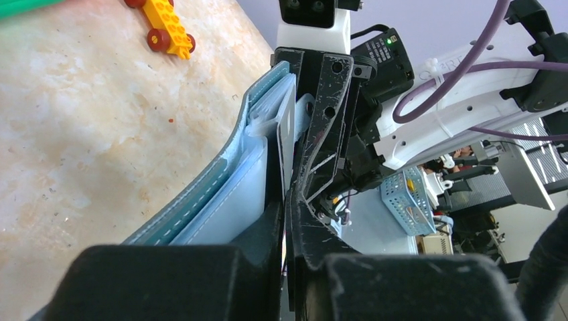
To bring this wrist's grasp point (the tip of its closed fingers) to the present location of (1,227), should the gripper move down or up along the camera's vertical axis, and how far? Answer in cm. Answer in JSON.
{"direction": "down", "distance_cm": 2.5}

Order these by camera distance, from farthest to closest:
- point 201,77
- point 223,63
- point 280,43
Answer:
point 223,63, point 201,77, point 280,43

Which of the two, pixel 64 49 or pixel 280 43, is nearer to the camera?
pixel 280 43

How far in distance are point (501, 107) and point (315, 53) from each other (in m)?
0.312

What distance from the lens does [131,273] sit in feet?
0.104

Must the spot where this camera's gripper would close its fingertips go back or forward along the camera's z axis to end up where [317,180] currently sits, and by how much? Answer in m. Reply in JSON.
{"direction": "forward", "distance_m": 0.084}

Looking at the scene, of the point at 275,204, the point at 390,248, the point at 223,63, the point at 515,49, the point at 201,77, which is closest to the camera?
the point at 275,204

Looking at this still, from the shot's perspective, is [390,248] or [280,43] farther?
[390,248]

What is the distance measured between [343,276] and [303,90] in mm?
198

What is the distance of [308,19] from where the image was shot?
0.707 feet

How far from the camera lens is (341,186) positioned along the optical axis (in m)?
0.546

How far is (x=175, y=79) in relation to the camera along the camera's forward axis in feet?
1.256

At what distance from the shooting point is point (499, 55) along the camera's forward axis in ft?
1.036

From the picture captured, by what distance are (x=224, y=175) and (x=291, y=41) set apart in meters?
0.166

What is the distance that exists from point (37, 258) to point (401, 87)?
0.346 meters

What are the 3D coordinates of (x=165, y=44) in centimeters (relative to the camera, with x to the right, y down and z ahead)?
(-15.6, -14.8, 36.5)

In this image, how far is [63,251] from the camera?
21.3 cm

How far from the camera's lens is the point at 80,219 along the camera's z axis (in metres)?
0.230

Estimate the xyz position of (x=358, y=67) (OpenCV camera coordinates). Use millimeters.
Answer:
(54, -73, 224)

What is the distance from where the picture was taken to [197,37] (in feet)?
1.518

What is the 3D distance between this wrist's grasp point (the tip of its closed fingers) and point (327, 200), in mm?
424

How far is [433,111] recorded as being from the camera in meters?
0.417

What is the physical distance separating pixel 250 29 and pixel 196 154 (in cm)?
39.6

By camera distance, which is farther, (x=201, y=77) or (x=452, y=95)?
(x=201, y=77)

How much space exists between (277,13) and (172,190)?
0.554 metres

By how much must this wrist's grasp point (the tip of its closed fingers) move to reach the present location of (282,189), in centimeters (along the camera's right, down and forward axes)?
(-0.3, -0.6, -1.6)

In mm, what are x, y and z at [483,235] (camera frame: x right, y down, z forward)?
(3272, 1264, 4803)
